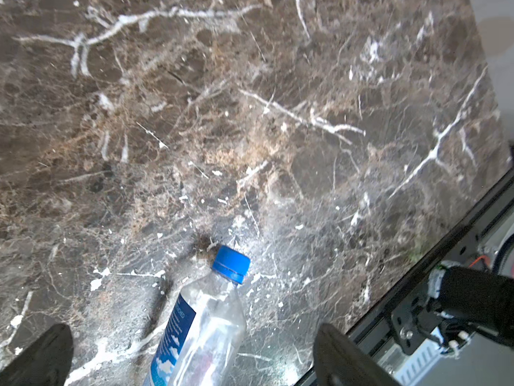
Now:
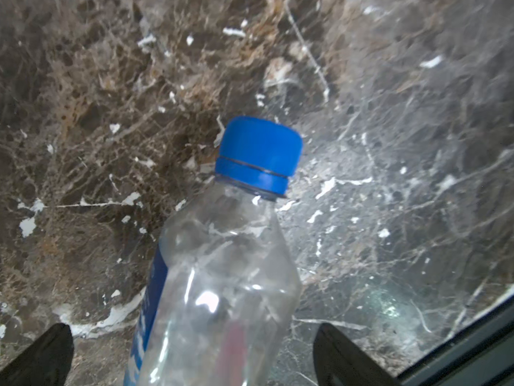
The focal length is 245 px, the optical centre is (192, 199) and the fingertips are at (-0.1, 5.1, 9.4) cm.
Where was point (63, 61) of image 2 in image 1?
[141, 200]
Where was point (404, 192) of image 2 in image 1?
[289, 283]
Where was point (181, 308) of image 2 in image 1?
[199, 332]
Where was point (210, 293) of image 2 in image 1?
[209, 325]
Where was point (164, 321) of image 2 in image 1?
[191, 336]
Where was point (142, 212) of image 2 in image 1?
[164, 282]
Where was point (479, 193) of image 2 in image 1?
[319, 287]
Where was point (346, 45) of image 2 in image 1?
[267, 214]
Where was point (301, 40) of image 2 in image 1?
[249, 209]
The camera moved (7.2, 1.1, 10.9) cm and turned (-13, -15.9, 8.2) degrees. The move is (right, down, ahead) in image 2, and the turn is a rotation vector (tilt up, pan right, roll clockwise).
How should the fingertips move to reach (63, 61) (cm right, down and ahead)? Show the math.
Same point in image 1: (141, 200)
Lens distortion: small
With the camera's turn undone = (141, 200) rotated by (13, 15.9, -8.2) degrees = (206, 146)
Disparity in x = 206 - 63 = 143 px
Pixels from centre = 206 - 192 = 14 px
Depth = (focal length × move right - pixels from centre × move ahead) / disparity = (245 × 7.2 - 14 × 10.9) / 143 = (1764 - 152.6) / 143 = 1611.4 / 143 = 11.3 cm
Right of the camera ≈ -5.9 cm
Down from the camera ≈ -6.0 cm
Offset = (right, down, depth) - fingertips = (-5.9, -6.0, 11.3) - (-0.1, 5.1, 9.4) = (-5.8, -11.1, 1.9) cm
If I closed now, would that point be between the fingertips? no
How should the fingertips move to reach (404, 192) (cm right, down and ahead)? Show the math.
Same point in image 1: (289, 283)
Lens distortion: small
With the camera's turn undone = (289, 283) rotated by (13, 15.9, -8.2) degrees = (381, 212)
Disparity in x = 381 - 404 = -23 px
Pixels from centre = 381 - 192 = 189 px
Depth = (focal length × move right - pixels from centre × move ahead) / disparity = (245 × 7.2 - 189 × 10.9) / (-23) = (1764 - 2060.1) / (-23) = -296.1 / (-23) = 12.9 cm
Right of the camera = (x - centre x) × depth / focal length = (404 - 192) × 12.9 / 245 = 11.2 cm
Down from the camera = (y - centre y) × depth / focal length = (192 - 199) × 12.9 / 245 = -0.4 cm
Offset = (right, down, depth) - fingertips = (11.2, -0.4, 12.9) - (-0.1, 5.1, 9.4) = (11.3, -5.5, 3.5) cm
If I closed now, would that point be between the fingertips? no
